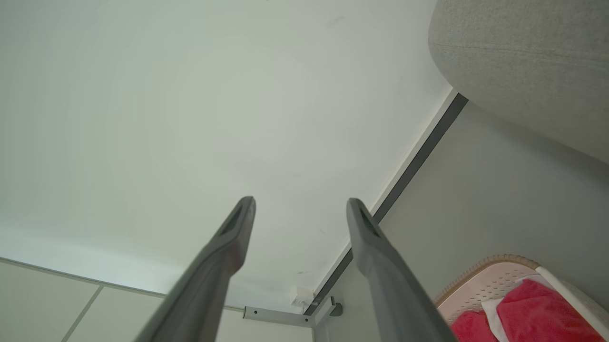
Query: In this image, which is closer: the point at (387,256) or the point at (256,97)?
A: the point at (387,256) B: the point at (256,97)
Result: A
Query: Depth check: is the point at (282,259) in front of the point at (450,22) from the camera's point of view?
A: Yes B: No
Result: B
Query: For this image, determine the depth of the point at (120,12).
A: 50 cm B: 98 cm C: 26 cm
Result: A
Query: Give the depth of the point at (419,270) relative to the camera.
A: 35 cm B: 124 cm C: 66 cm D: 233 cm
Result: C
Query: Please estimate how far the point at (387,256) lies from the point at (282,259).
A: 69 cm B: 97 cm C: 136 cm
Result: B
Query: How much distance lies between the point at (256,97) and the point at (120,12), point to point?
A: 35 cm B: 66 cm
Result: A
